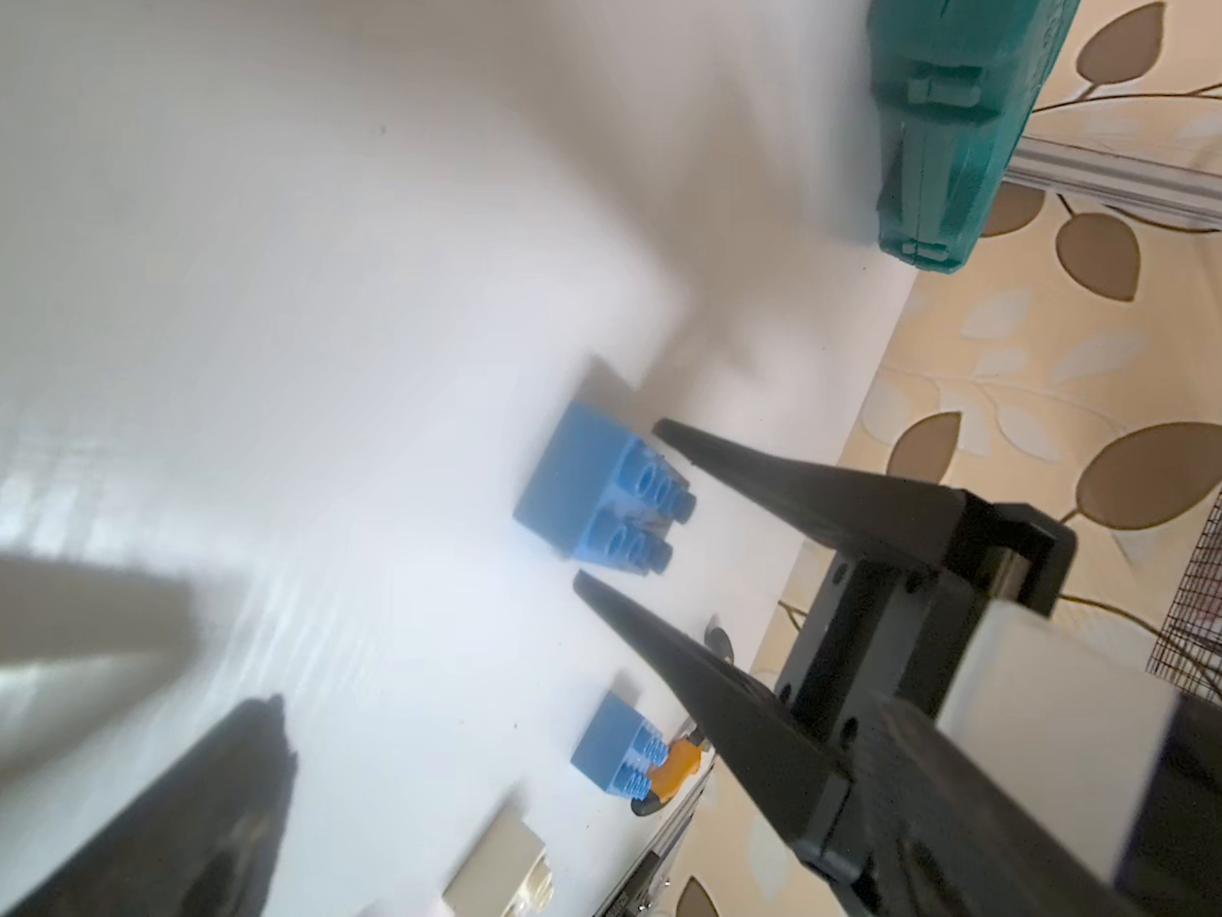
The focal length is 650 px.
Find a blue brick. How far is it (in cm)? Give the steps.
Pixel: (609, 496)
Opposite edges: (579, 559), (641, 439)
Size in the image = sqrt((641 - 579)^2 + (559 - 439)^2) = 135 px
Physical size ≈ 3.1 cm
Distance from the camera = focal length * physical size / size in the image = 650 * 3.1 / 135 = 14.9 cm
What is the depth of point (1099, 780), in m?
0.086
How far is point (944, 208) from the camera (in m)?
0.355
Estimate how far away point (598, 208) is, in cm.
14.2
